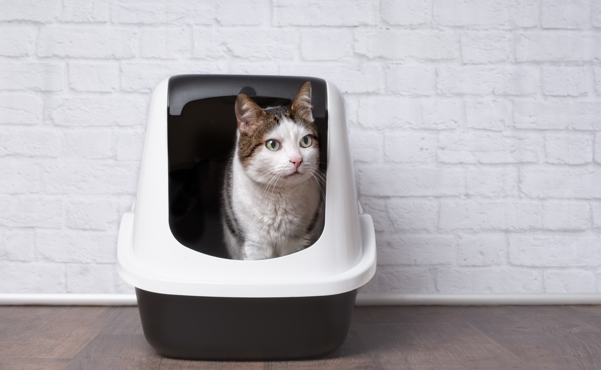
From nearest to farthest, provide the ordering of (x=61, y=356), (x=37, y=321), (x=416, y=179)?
(x=61, y=356)
(x=37, y=321)
(x=416, y=179)

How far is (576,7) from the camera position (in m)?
1.20

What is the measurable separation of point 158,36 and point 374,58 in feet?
2.10

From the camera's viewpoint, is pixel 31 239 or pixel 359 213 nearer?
pixel 359 213

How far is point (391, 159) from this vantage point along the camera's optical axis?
1.21 meters

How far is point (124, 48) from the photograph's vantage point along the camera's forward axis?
46.1 inches

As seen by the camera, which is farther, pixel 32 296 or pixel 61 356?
pixel 32 296

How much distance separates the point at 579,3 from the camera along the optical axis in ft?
3.95

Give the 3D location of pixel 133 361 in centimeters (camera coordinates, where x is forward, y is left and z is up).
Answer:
(77, 32, -34)

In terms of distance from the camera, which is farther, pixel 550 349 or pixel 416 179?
pixel 416 179

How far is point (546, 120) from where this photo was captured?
122cm

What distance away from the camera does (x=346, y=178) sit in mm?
791

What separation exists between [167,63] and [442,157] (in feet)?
2.86

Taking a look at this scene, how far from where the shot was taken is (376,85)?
1.20 metres

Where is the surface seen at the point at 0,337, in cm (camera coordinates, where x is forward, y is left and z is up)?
(90, 67, -34)

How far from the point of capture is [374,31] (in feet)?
3.91

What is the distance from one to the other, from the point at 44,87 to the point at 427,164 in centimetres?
116

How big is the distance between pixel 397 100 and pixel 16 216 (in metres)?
1.19

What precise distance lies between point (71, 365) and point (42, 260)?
57cm

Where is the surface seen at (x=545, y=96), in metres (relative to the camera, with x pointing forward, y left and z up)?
(1.22, -0.75, 0.27)

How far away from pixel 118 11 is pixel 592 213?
1.56 meters

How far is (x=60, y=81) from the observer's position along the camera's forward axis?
1169mm

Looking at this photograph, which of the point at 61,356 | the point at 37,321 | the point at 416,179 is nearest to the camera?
the point at 61,356
